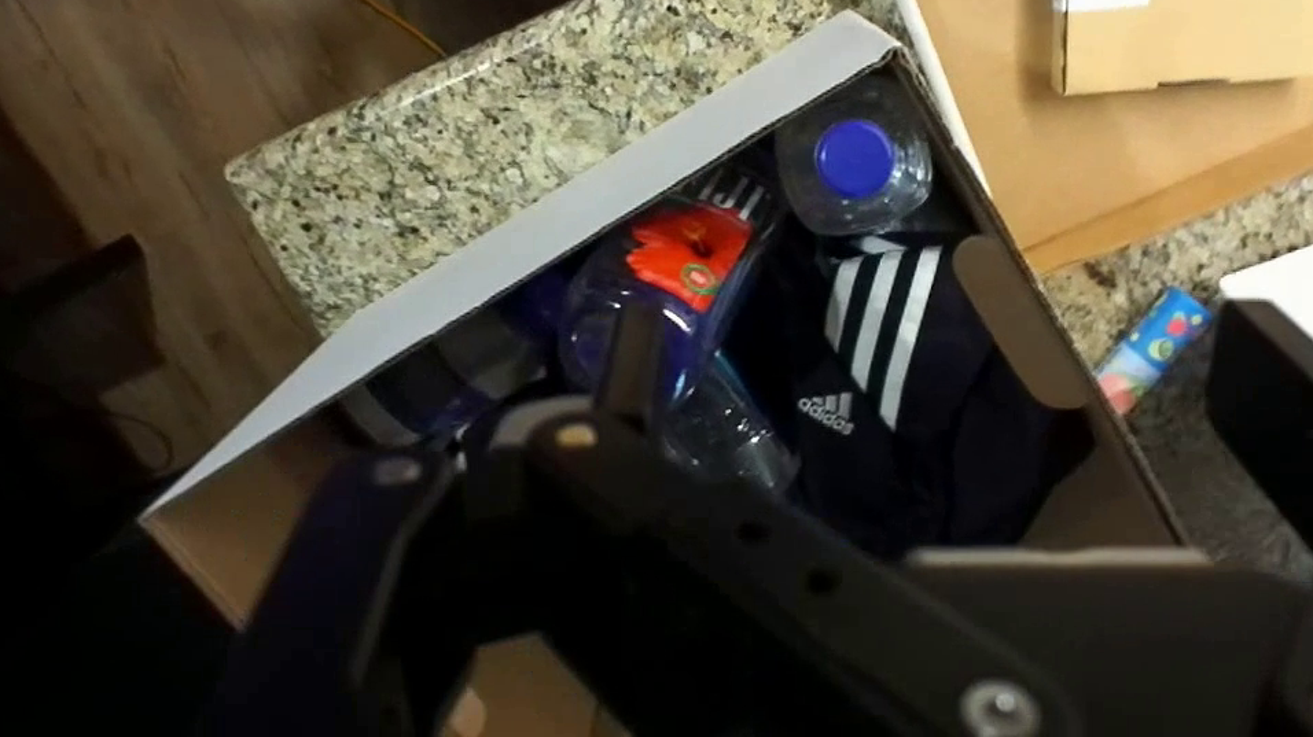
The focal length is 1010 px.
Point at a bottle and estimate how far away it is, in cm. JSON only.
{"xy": [853, 148], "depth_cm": 37.8}
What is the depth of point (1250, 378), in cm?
15.0
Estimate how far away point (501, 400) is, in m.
0.565
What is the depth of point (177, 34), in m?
1.490
